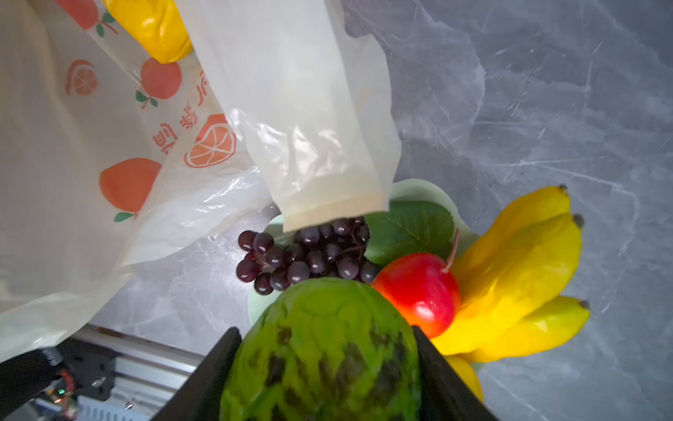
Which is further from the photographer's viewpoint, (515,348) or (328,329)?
(515,348)

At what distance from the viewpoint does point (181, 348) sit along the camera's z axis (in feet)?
1.036

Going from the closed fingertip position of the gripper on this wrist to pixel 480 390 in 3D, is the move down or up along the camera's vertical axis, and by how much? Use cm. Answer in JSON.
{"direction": "down", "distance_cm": 7.3}

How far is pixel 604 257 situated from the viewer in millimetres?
247

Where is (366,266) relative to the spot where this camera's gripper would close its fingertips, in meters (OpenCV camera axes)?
(0.033, -0.002, 0.103)

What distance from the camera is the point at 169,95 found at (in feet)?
0.886

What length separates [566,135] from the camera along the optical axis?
236mm

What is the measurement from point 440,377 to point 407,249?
127 millimetres

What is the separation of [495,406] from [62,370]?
0.565 meters

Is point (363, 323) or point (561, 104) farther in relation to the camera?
point (561, 104)

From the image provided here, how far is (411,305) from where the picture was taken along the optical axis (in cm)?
14.5

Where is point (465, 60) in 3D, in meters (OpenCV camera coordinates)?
(0.138, -0.134, 0.236)

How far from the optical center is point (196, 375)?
69 millimetres

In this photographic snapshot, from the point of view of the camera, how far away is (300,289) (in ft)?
0.268

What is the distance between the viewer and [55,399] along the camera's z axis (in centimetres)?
34.3

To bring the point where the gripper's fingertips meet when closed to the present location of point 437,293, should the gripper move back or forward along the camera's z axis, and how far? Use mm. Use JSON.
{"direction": "forward", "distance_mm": 47}

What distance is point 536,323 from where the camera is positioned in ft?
0.507

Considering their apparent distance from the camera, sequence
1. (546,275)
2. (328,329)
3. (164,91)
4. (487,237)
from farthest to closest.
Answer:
(164,91) > (487,237) > (546,275) > (328,329)

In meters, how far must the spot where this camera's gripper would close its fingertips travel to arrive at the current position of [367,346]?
0.033

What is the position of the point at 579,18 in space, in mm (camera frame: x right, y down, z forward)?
(237, -164, 222)

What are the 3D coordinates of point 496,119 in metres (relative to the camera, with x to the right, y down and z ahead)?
(0.171, -0.080, 0.240)

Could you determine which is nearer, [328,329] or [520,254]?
[328,329]

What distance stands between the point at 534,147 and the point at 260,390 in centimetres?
30.6

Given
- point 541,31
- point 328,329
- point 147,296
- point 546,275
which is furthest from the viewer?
point 147,296

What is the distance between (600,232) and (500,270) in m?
0.217

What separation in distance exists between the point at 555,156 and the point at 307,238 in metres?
0.262

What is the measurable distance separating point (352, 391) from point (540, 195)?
148mm
